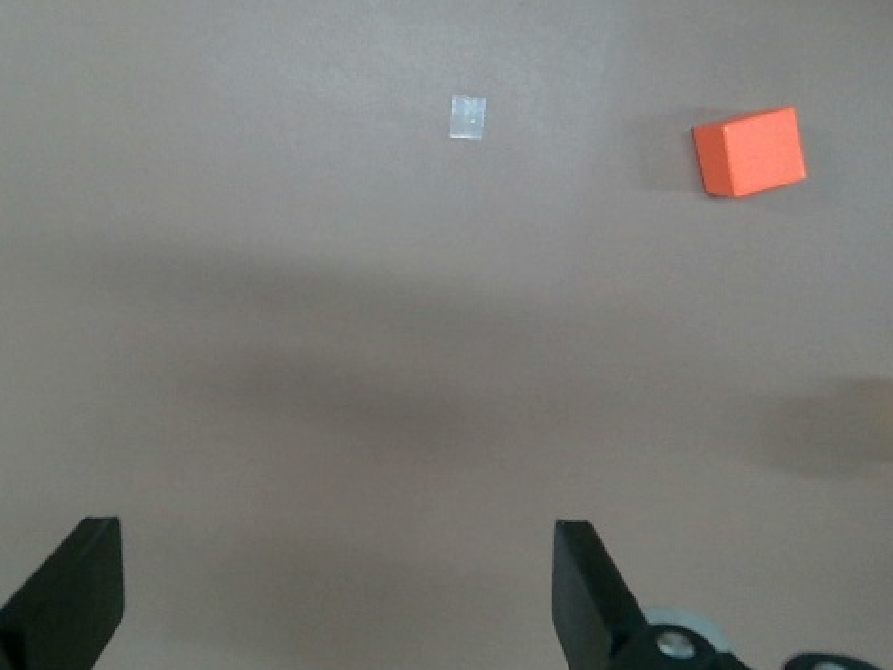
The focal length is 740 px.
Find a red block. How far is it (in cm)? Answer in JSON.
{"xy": [752, 152], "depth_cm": 48.3}
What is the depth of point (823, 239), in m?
0.539
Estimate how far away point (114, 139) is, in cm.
52.5
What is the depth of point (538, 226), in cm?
53.6
